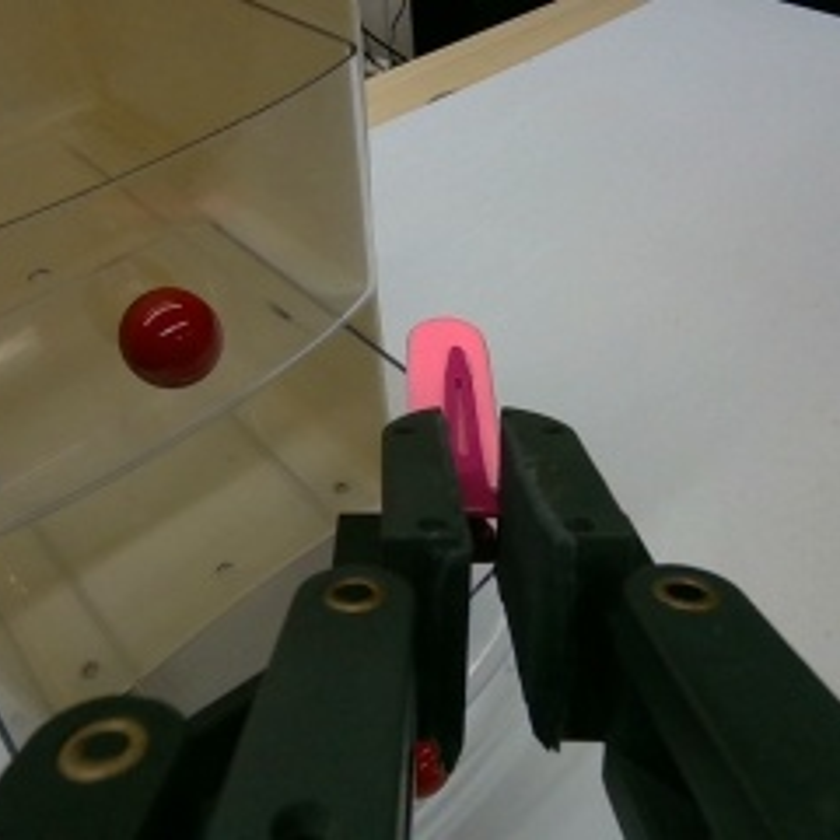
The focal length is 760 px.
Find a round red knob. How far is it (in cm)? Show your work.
Pixel: (169, 334)
Edges: (120, 337), (222, 337)
Size in pixels = 222 − 120 = 102 px
Real size ≈ 1.7 cm
Distance from the camera = focal length × real size ÷ size in pixels = 760 × 1.7 ÷ 102 = 12.7 cm
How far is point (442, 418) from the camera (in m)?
0.11
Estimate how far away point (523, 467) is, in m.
0.09
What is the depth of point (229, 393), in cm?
16.4
